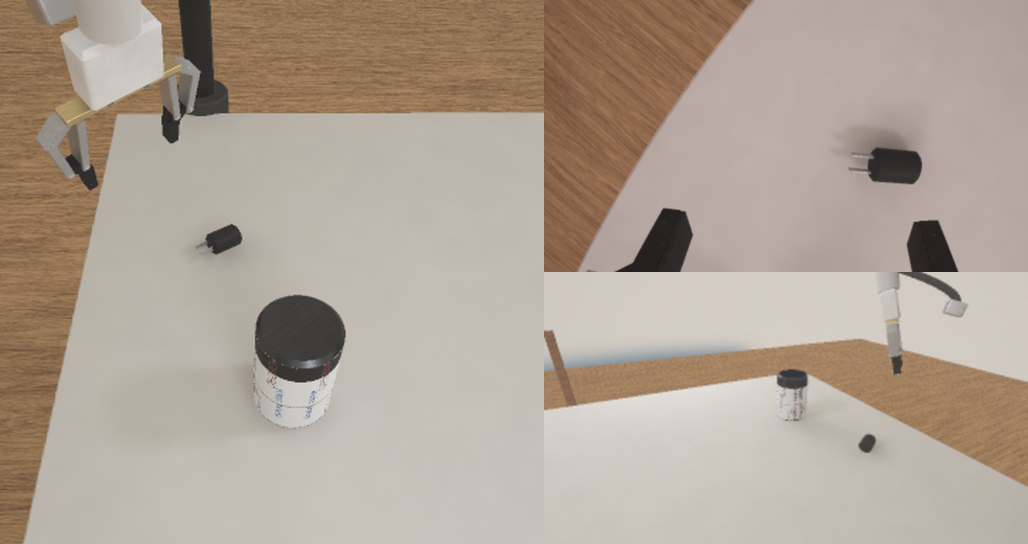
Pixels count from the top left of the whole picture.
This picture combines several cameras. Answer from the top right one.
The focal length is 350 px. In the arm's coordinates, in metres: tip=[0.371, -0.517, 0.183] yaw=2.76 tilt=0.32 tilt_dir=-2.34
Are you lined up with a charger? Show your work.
Charger: at (891, 166)
Where the gripper would land: (786, 123)
Offset right in the image ≈ 0.077 m
Offset up in the image ≈ -0.025 m
Image right, in the arm's axes = (cos(yaw), sin(yaw)) = (cos(2.76), sin(2.76)) = (-0.928, 0.372)
Image up, in the arm's axes = (-sin(yaw), cos(yaw)) = (-0.372, -0.928)
Move = offset right * image right + offset up * image up = 0.077 * (-0.928, 0.372) + (-0.025) * (-0.372, -0.928) = (-0.062, 0.052) m
Goal = tip + move = (0.371, -0.517) + (-0.062, 0.052) = (0.309, -0.465) m
Distance to move = sqrt((-0.062)^2 + 0.052^2) = 0.081 m
Lined up (within 0.02 m)? 0.081 >= 0.02, so no
